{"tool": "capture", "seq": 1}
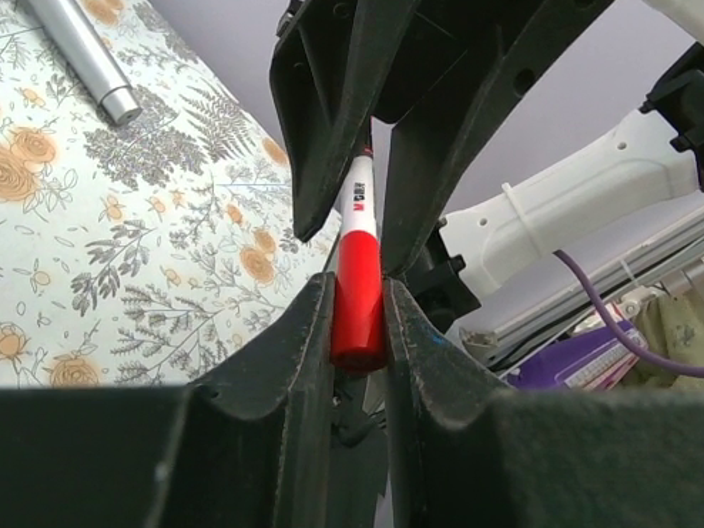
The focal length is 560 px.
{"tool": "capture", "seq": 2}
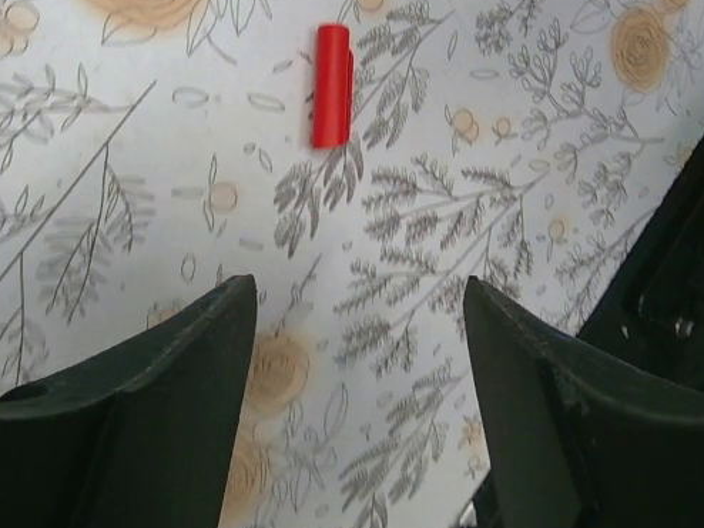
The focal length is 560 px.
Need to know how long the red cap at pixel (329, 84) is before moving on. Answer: about 41mm
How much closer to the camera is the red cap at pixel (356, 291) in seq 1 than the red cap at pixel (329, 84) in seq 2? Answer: 61mm
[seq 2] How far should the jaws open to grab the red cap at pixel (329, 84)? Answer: about 12mm
